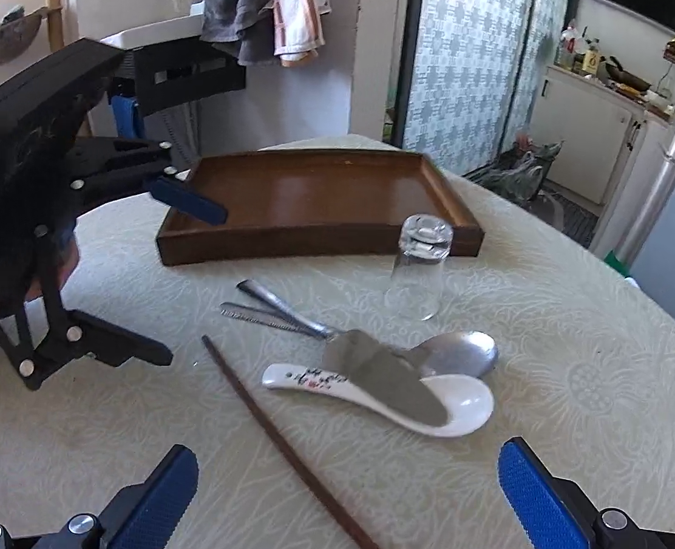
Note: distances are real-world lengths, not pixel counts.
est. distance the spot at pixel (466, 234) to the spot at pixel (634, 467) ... 0.229 m
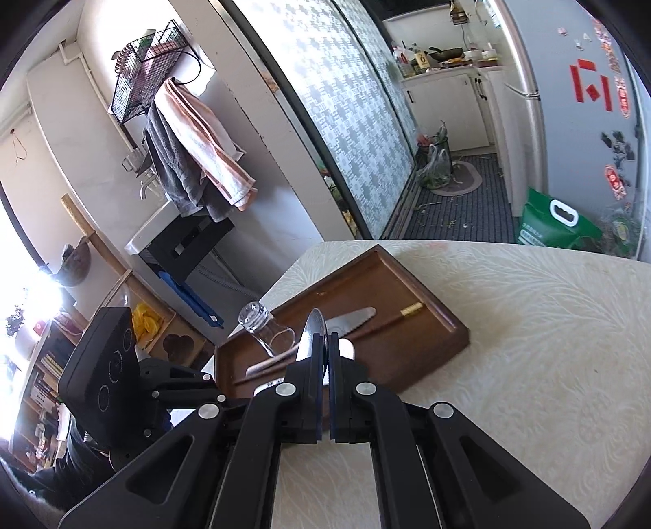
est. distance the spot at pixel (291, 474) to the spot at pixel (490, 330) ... 0.231 m
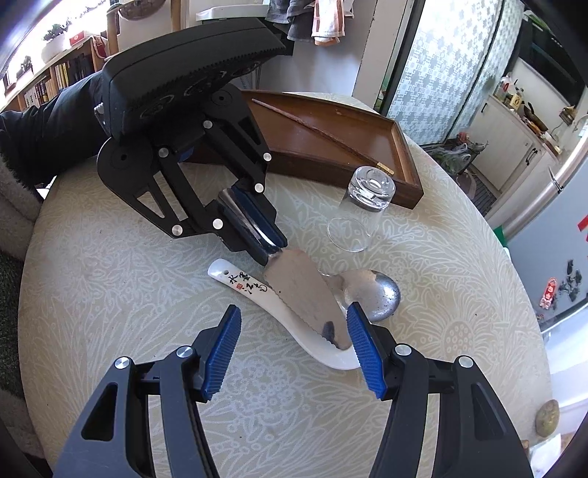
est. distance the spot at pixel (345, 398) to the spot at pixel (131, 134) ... 0.212 m
